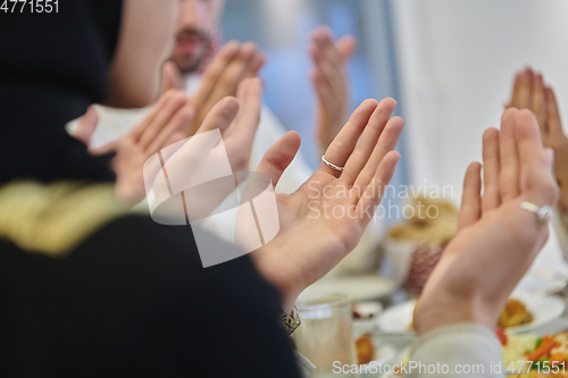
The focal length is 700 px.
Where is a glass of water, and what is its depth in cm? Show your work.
Pixel: (326, 333)
Endpoints: (322, 294), (331, 376)
Size in pixels = √((331 - 322)² + (376 - 294)²) = 82 px
Physical size ≈ 10.4 cm
Depth = focal length · physical size / size in pixels = 700 · 10.4 / 82 = 88.8 cm
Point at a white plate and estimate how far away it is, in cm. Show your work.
Pixel: (355, 287)
Endpoints: (303, 291), (395, 287)
Size in pixels = √((395 - 303)² + (291 - 287)²) = 92 px
Physical size ≈ 18.3 cm
Depth = focal length · physical size / size in pixels = 700 · 18.3 / 92 = 139.2 cm
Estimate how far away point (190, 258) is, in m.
0.563
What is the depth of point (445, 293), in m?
0.733
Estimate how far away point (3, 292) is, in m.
0.551
